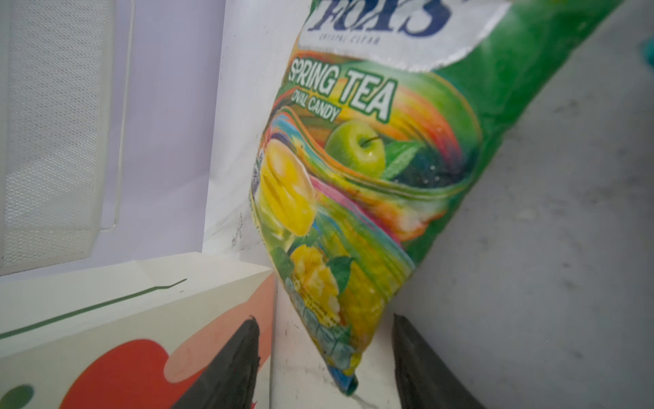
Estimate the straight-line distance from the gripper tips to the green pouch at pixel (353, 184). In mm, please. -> That's about 58 millimetres.
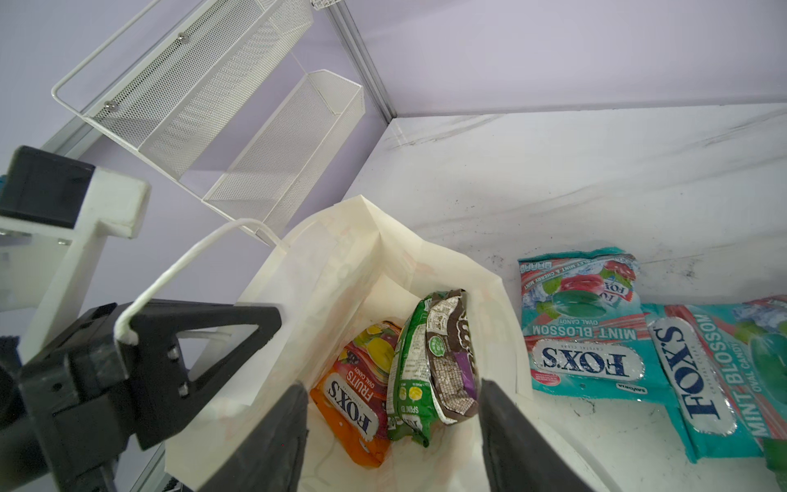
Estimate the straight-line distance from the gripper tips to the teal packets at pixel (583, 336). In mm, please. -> That's about 305 millimetres.
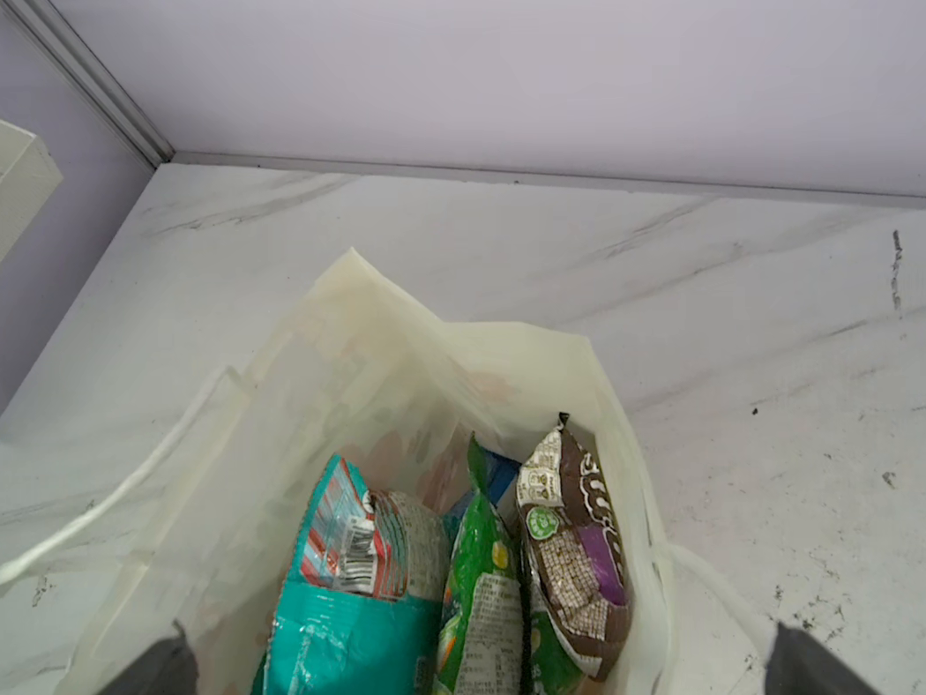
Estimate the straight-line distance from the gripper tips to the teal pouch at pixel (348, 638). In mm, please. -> That's about 170 millimetres.
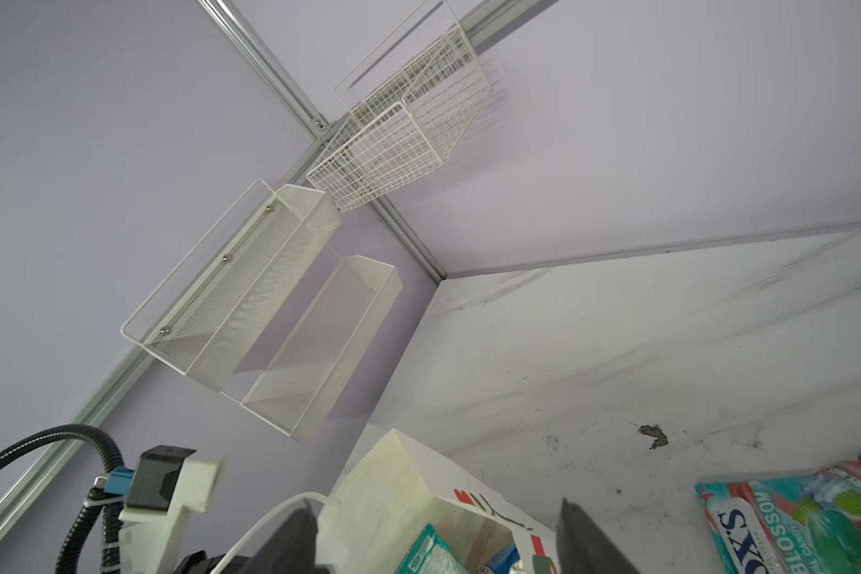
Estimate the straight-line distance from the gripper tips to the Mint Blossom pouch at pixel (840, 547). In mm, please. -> That's about 358 millimetres.
